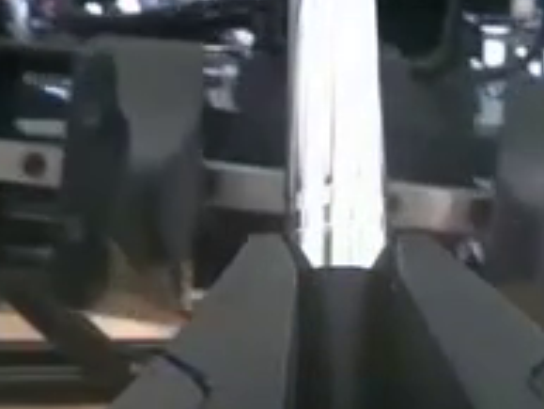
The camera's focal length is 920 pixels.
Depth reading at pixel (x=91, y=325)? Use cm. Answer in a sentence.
Along the camera's viewing axis, pixel (x=91, y=325) is 65.2 cm out.
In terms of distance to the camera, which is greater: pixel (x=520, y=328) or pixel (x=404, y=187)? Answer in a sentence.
Given pixel (x=520, y=328) and pixel (x=404, y=187), the farther one from the lens is pixel (x=404, y=187).
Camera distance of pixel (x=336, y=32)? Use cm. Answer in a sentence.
Pixel (x=336, y=32) has a depth from the camera of 11.0 cm.
